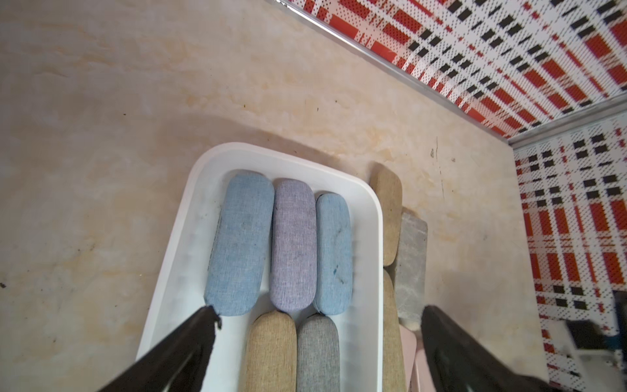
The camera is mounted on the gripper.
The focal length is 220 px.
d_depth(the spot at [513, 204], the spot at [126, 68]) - 0.354 metres
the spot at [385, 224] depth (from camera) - 0.358 metres
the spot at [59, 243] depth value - 0.221 metres
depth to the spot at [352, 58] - 0.470 metres
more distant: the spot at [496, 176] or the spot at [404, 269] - the spot at [496, 176]
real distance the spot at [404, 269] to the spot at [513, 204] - 0.510 metres
